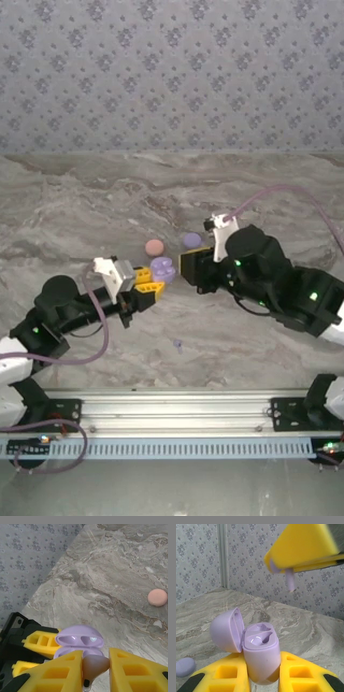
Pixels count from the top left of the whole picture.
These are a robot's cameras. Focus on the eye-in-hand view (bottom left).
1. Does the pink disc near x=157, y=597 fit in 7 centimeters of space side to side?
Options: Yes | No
Yes
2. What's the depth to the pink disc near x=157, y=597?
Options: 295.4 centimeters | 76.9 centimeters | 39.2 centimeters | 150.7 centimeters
39.2 centimeters
